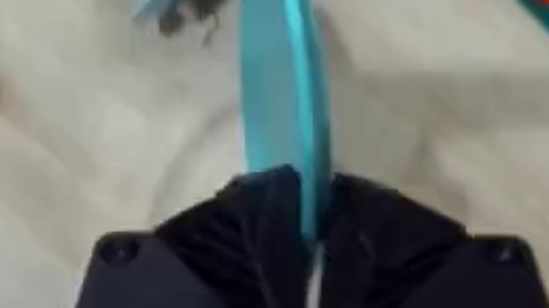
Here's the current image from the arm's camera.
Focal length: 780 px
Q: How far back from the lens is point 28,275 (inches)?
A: ~17.9 in.
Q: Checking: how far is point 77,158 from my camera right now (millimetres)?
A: ~453 mm.
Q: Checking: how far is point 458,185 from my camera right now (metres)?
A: ~0.456 m.
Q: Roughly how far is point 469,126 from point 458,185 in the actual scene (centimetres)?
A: ~3.6 cm.
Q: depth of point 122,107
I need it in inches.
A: ~17.8 in.
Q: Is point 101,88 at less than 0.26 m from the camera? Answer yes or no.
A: No.
